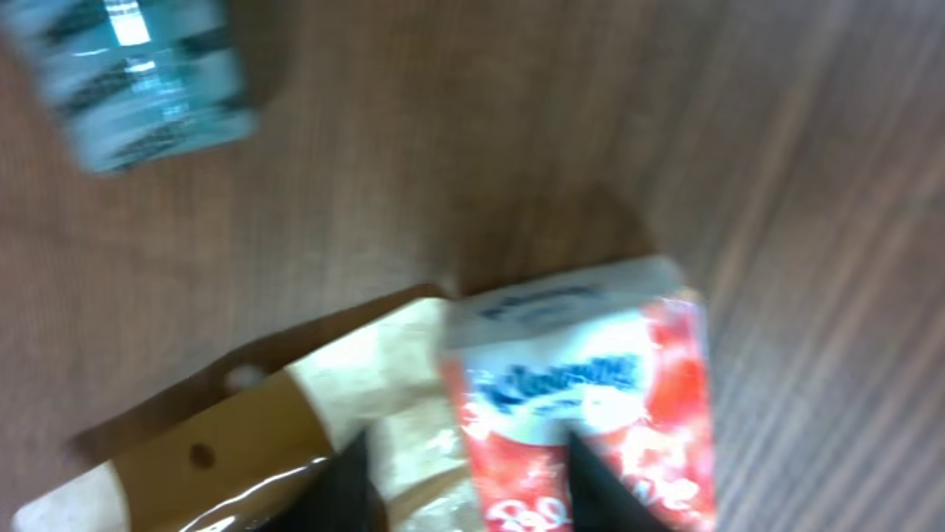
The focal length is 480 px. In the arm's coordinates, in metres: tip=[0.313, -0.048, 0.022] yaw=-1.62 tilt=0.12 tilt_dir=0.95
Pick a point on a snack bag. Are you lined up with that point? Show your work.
Snack bag: pixel (576, 345)
Where the gripper would land: (468, 434)
Offset right in the picture ~ 0.020 m
Offset up in the picture ~ 0.020 m
Picture right, in the arm's axes = (cos(yaw), sin(yaw)) = (cos(-1.62), sin(-1.62)) = (-0.049, -0.999)
Picture up, in the arm's axes = (-sin(yaw), cos(yaw)) = (0.999, -0.049)
Move = offset right * picture right + offset up * picture up = 0.020 * (-0.049, -0.999) + 0.020 * (0.999, -0.049) = (0.019, -0.021) m
Goal = tip + move = (0.313, -0.048) + (0.019, -0.021) = (0.332, -0.069) m
Length of the move = sqrt(0.019**2 + (-0.021)**2) = 0.028 m
Lined up (within 0.02 m)? 0.028 >= 0.02, so no
